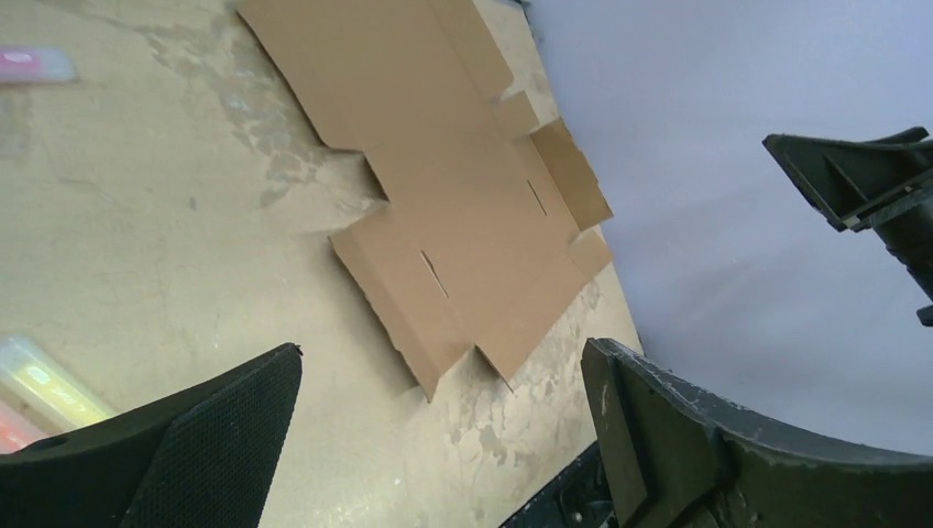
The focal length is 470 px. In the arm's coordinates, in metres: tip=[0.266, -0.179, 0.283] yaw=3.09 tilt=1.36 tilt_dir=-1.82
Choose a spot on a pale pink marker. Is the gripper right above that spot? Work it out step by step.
Pale pink marker: pixel (30, 65)
Spot straight below the gripper: (198, 424)
Offset right in the image: about -0.157 m
Offset up in the image: about 0.216 m
Image right, in the arm's axes = (cos(yaw), sin(yaw)) = (cos(3.09), sin(3.09)) = (-0.999, 0.052)
Image up, in the arm's axes = (-sin(yaw), cos(yaw)) = (-0.052, -0.999)
Move = offset right * image right + offset up * image up = -0.157 * (-0.999, 0.052) + 0.216 * (-0.052, -0.999) = (0.146, -0.224) m
New position = tip + move = (0.266, -0.179) + (0.146, -0.224) = (0.412, -0.403) m
Length of the move = sqrt(0.146^2 + (-0.224)^2) = 0.267 m
Lined up (within 0.02 m)? 0.267 >= 0.02, so no
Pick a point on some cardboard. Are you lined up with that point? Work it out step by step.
Cardboard: pixel (471, 261)
Spot straight below the gripper: (198, 424)
Offset right in the image: about 0.254 m
Offset up in the image: about 0.211 m
Image right, in the arm's axes = (cos(yaw), sin(yaw)) = (cos(3.09), sin(3.09)) = (-0.999, 0.052)
Image up, in the arm's axes = (-sin(yaw), cos(yaw)) = (-0.052, -0.999)
Move = offset right * image right + offset up * image up = 0.254 * (-0.999, 0.052) + 0.211 * (-0.052, -0.999) = (-0.265, -0.198) m
New position = tip + move = (0.266, -0.179) + (-0.265, -0.198) = (0.001, -0.377) m
Length of the move = sqrt((-0.265)^2 + (-0.198)^2) = 0.331 m
Lined up (within 0.02 m)? 0.331 >= 0.02, so no
